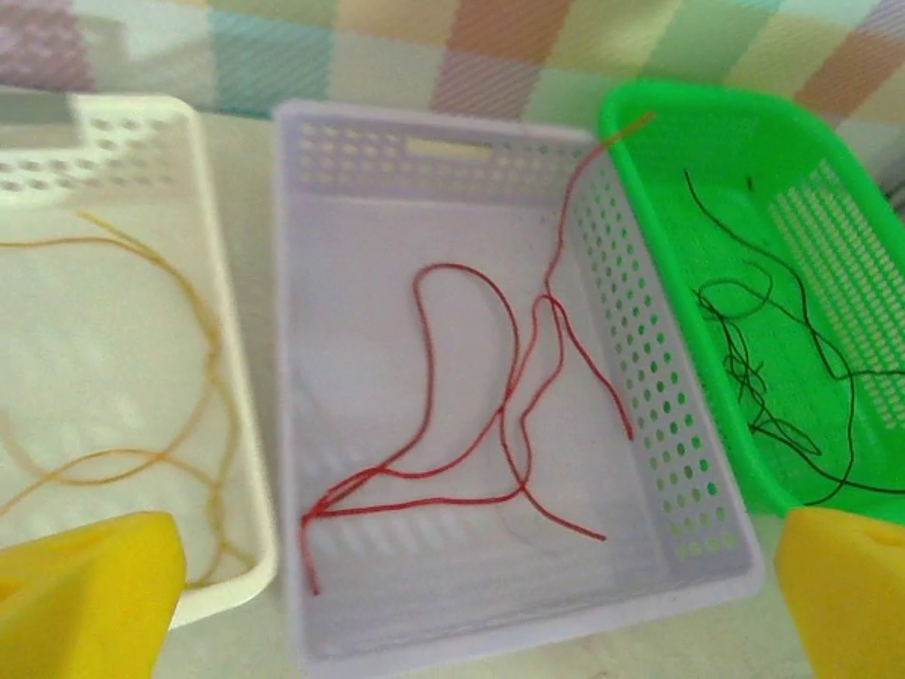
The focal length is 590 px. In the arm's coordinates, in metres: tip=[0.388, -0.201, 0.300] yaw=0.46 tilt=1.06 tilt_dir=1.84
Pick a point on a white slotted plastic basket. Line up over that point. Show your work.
White slotted plastic basket: pixel (386, 192)
Where the gripper would land: (312, 654)
Error right in the picture ≈ 0.010 m
Error up in the picture ≈ 0.318 m
Picture right, in the arm's axes = (cos(yaw), sin(yaw)) = (cos(0.46), sin(0.46)) = (0.896, 0.444)
Picture up, in the arm's axes = (-sin(yaw), cos(yaw)) = (-0.444, 0.896)
Move = error right × picture right + error up × picture up = 0.010 × (0.896, 0.444) + 0.318 × (-0.444, 0.896) = (-0.132, 0.289) m
New position = tip + move = (0.388, -0.201) + (-0.132, 0.289) = (0.256, 0.088) m
Length of the move = √((-0.132)² + 0.289²) = 0.318 m
Lined up before the move (within 0.02 m)? 0.318 ≥ 0.02, so no
